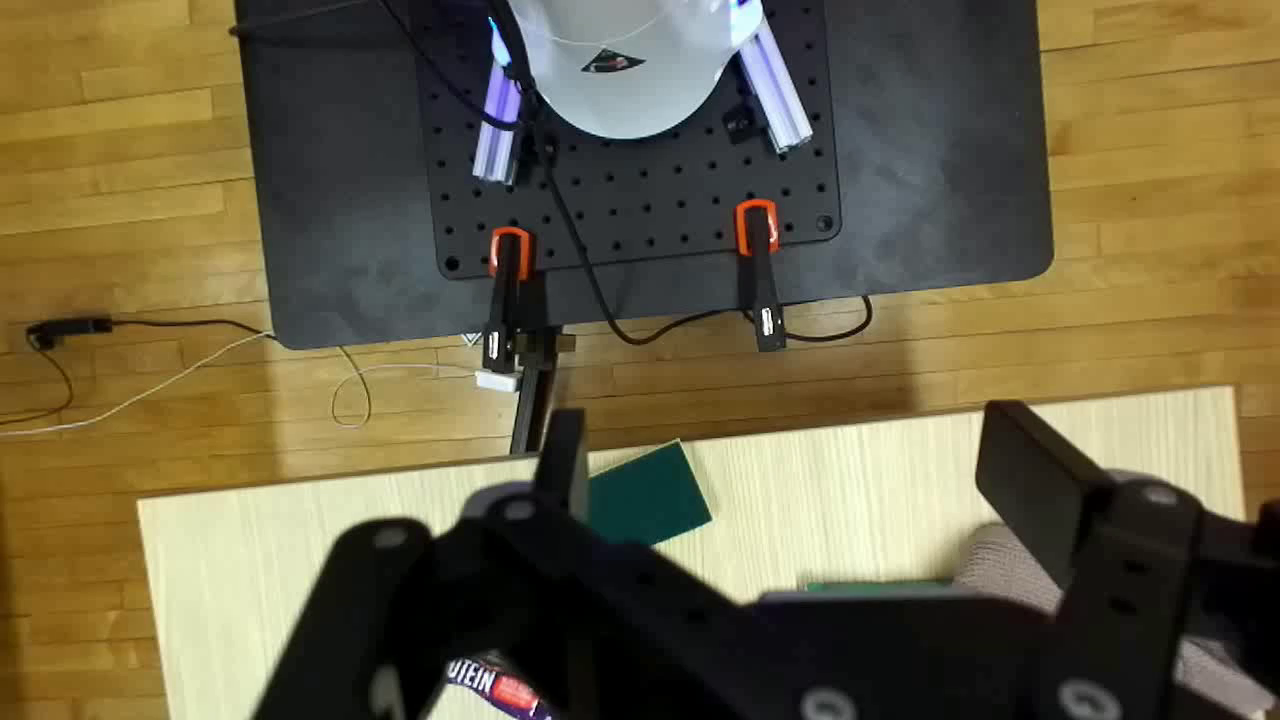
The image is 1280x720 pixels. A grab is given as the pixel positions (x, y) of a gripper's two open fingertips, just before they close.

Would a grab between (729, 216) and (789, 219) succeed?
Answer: No

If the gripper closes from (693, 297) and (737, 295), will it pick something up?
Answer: No

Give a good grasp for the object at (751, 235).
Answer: [[736, 277], [786, 273]]

